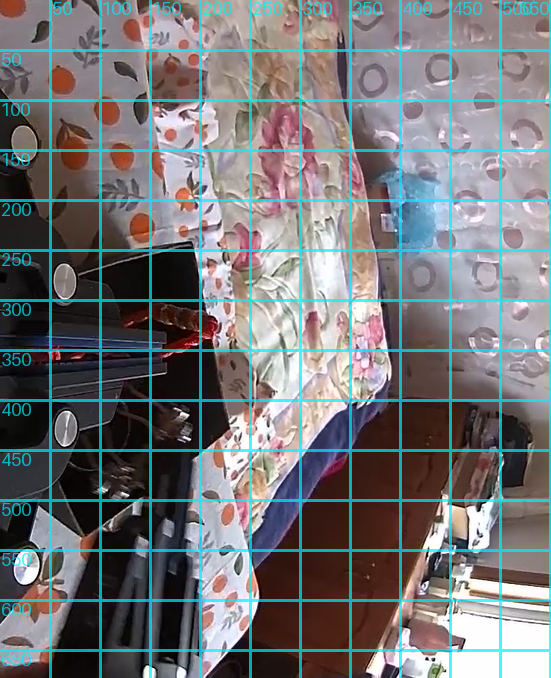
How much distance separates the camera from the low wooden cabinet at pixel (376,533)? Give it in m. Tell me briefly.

I'd say 1.52 meters.

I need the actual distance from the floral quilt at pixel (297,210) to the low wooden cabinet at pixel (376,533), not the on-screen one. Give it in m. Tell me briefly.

Straight line: 1.19 meters.

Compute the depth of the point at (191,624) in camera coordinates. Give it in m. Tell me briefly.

0.18 meters or so.

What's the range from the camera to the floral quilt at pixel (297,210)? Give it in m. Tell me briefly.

Approximately 1.03 meters.

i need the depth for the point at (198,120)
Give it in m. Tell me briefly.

Maybe 0.63 meters.

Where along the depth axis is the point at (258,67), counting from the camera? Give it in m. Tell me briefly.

0.87 meters from the camera.

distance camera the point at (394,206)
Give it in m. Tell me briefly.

About 1.82 meters from the camera.

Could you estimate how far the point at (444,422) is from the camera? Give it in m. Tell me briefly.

2.05 meters.

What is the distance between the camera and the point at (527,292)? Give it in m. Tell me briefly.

I'd say 1.77 meters.

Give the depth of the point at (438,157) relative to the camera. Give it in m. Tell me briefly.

It's roughly 1.76 meters from the lens.

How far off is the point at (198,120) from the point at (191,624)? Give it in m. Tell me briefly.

Just about 0.67 meters.

